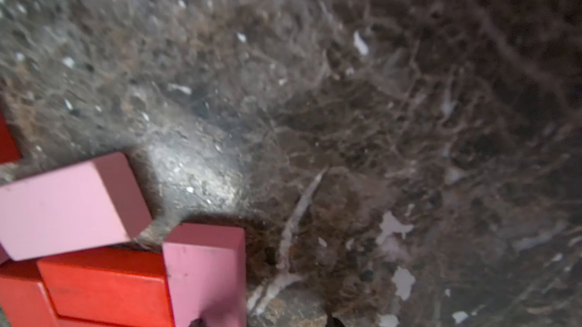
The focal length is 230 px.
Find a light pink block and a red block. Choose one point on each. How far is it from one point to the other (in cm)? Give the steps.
Light pink block: at (73, 208), depth: about 8.5 cm
Red block: at (14, 279), depth: about 10.4 cm
Offset across the image: about 5.3 cm
Depth offset = 10.4 - 8.5 = 1.9 cm
Distance = sqrt(offset across the image^2 + depth offset^2) = sqrt(5.3^2 + 1.9^2) = 5.6 cm
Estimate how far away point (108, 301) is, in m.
0.10
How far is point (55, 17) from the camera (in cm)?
7.6
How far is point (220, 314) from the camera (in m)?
0.09
